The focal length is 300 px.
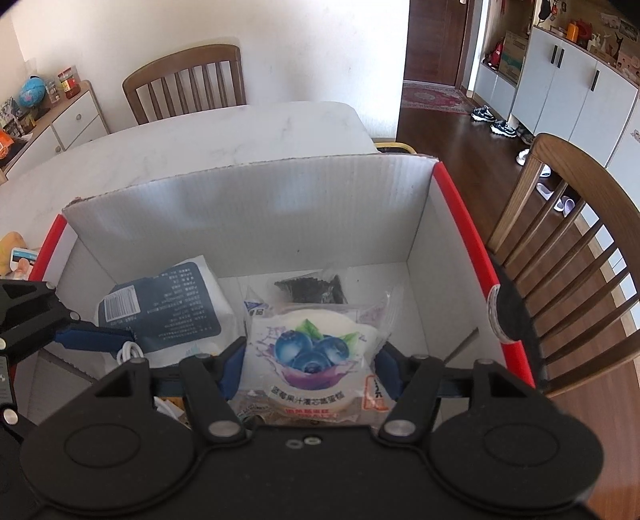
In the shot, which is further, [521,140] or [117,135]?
[521,140]

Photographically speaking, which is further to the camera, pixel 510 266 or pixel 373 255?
pixel 510 266

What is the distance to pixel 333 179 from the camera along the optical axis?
0.179 meters

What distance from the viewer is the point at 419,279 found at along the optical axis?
21.9 cm

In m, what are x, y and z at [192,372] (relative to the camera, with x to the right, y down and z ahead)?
(-0.037, 0.030, 0.081)

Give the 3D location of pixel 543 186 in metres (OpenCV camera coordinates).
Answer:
(1.451, -0.548, 1.405)

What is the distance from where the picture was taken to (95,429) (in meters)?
0.044

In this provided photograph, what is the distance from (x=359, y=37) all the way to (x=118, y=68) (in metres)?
0.952

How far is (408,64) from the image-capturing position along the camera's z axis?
6.969 feet

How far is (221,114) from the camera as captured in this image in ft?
1.461

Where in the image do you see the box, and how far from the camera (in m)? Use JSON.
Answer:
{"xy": [248, 208], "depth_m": 0.194}

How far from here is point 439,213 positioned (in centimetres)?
16.9

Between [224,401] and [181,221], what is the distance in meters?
0.162

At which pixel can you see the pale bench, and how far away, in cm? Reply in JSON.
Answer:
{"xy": [200, 136], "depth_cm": 40.6}

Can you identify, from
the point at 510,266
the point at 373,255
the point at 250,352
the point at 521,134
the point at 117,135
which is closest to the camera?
the point at 250,352

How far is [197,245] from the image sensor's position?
216 mm

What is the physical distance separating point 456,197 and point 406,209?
0.055 m

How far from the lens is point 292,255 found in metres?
0.236

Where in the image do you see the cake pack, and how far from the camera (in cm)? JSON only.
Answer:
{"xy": [308, 352], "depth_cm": 11.6}

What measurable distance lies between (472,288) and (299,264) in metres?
0.144
